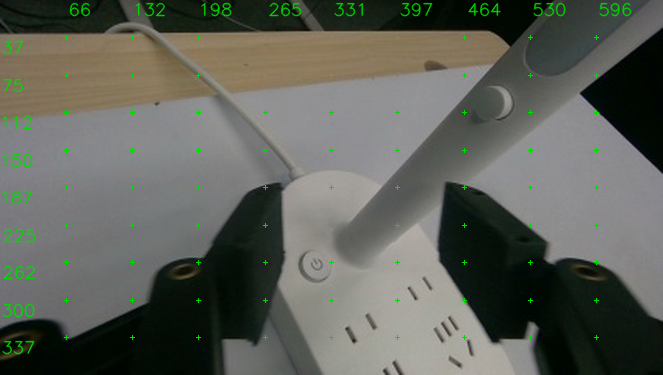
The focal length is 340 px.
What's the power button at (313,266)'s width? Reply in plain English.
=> The estimated width of the power button at (313,266) is 1.4cm.
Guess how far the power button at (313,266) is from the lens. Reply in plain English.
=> From where the picture was taken, the power button at (313,266) is about 16.6cm away.
